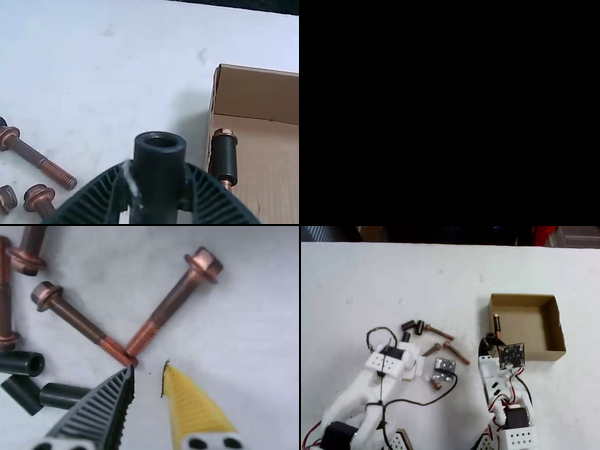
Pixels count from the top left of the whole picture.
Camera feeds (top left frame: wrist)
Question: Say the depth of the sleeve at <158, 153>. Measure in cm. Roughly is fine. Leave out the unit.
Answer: 12

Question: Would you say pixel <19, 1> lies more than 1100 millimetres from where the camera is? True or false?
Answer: false

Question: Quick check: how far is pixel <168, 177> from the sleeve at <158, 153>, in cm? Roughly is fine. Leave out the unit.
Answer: 1

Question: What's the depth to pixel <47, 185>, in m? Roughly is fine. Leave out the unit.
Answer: 0.26

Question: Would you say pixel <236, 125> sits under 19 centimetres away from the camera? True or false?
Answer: false

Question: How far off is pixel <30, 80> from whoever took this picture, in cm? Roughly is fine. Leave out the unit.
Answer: 37

